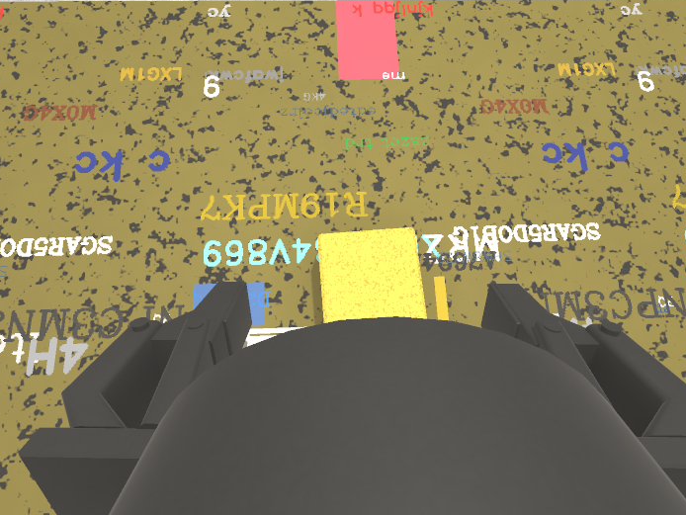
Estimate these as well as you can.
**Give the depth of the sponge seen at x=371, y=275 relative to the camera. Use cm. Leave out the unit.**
21.1

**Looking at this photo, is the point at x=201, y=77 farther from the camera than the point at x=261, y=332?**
yes

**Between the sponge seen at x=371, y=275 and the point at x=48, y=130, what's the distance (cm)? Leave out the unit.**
25.3

